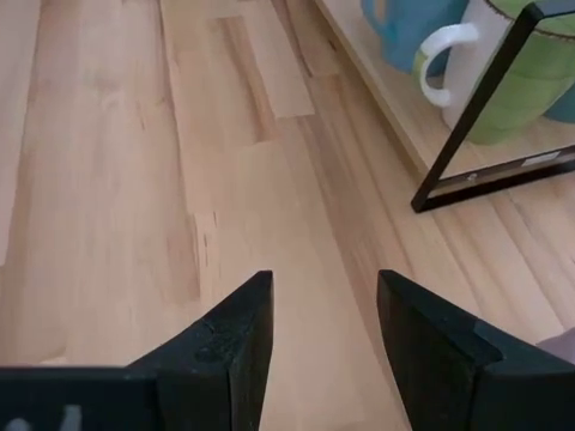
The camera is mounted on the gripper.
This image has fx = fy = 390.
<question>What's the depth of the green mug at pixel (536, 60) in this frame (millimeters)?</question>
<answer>231</answer>
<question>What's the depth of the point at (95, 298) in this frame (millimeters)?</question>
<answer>281</answer>
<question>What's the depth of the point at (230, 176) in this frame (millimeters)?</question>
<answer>344</answer>
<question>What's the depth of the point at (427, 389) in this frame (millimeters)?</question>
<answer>75</answer>
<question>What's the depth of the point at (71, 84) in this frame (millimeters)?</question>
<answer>396</answer>
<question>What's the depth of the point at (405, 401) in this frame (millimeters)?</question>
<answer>86</answer>
